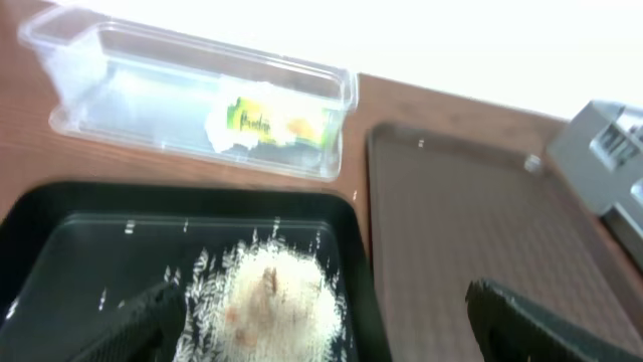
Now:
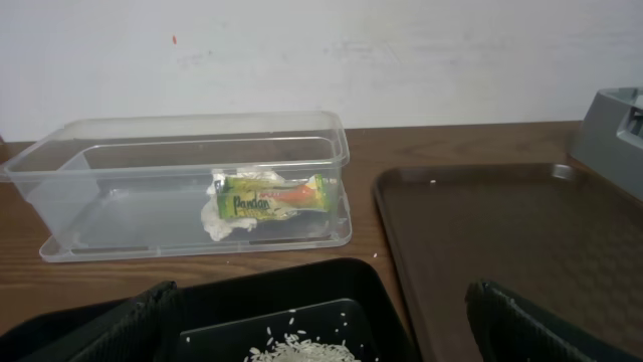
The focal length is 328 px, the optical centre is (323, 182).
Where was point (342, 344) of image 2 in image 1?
[312, 262]
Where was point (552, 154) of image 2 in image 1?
[531, 144]
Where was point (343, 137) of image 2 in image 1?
[355, 82]
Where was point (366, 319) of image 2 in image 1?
[335, 246]
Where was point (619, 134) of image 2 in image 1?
[592, 144]
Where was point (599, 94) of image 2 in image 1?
[591, 103]
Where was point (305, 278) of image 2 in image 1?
[294, 202]
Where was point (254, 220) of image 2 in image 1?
[255, 141]
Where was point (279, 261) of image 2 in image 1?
[271, 182]
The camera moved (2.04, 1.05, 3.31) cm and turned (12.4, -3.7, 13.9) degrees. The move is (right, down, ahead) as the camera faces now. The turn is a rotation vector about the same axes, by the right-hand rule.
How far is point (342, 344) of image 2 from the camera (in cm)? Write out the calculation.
Same point in image 1: (312, 262)
Lens distortion: small
Corrected for the turn = (312, 262) rotated by (-12.4, 3.7, -13.9) degrees = (363, 340)
Parallax in x = 363 - 342 = 21 px
Pixels from centre = 363 - 323 = 40 px
Depth = (focal length * move right - pixels from centre * move ahead) / parallax = (328 * 2.04 - 40 * 3.31) / 21 = (669.12 - 132.4) / 21 = 536.72 / 21 = 25.6 cm
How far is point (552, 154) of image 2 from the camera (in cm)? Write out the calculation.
Same point in image 1: (531, 144)
Lens distortion: small
Corrected for the turn = (531, 144) rotated by (-12.4, 3.7, -13.9) degrees = (550, 162)
Parallax in y = 162 - 154 = 8 px, too small to triangulate
Depth by eye ~ 51.8 cm
